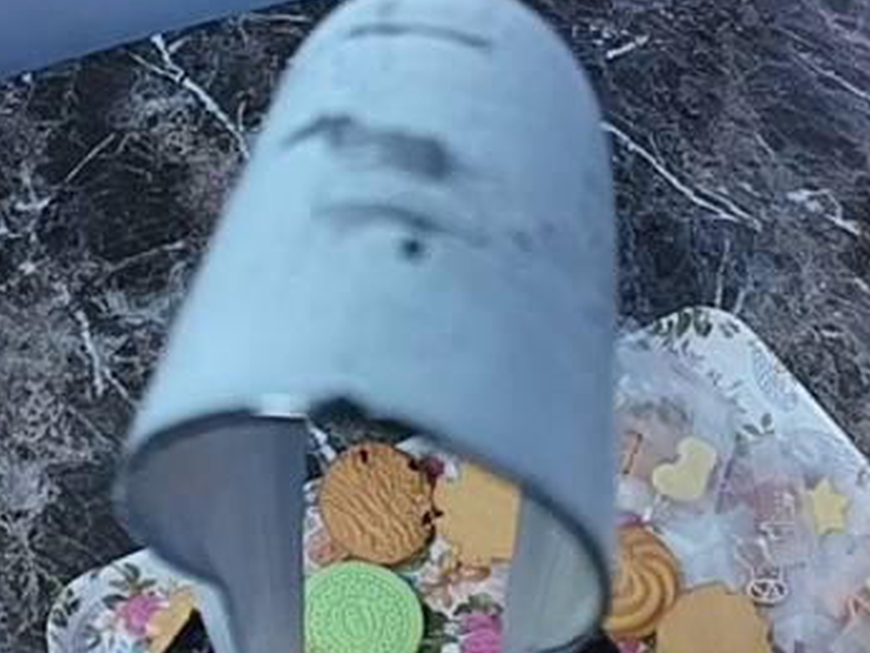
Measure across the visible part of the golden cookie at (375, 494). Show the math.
True span ≈ 4.1 cm
Edge pixels: (375, 444), (375, 563)
Span in the image = 563 - 444 = 119 px
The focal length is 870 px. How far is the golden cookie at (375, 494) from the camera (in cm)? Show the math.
Depth = focal length · true span / span in the image = 870 · 4.1 / 119 = 30.0 cm
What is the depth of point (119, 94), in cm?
47.6
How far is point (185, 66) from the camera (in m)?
0.50
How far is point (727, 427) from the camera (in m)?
0.31
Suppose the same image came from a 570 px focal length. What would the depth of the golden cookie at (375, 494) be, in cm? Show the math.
Depth = focal length · true span / span in the image = 570 · 4.1 / 119 = 19.6 cm
